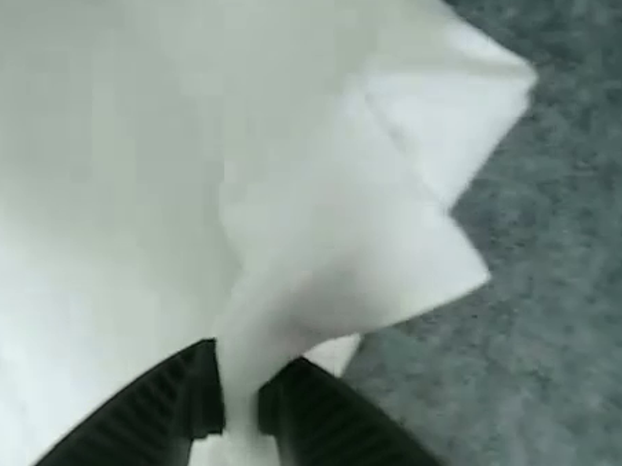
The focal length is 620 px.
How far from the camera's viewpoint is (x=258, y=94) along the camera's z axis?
0.14 m

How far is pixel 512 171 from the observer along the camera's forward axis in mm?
157

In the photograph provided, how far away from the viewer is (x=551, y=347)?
0.557 ft

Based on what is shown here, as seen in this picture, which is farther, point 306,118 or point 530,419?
point 530,419

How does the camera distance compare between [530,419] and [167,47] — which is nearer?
[167,47]

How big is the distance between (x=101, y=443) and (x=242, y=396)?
0.04m

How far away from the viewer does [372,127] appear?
143mm

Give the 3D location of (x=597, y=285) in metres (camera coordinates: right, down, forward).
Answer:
(0.073, 0.013, 0.165)

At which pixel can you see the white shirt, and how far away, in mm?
(36, 194), 154 mm

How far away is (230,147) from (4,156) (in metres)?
0.06

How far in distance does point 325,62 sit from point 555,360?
0.328ft

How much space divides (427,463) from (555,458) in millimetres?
105

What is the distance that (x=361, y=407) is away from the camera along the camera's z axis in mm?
108

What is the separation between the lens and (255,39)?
0.14 m

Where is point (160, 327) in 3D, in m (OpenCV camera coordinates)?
(-0.041, 0.026, 0.165)

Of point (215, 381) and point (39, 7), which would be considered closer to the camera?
point (215, 381)

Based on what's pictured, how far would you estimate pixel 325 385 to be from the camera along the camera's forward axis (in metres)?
0.12

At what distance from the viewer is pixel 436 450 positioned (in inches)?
6.99
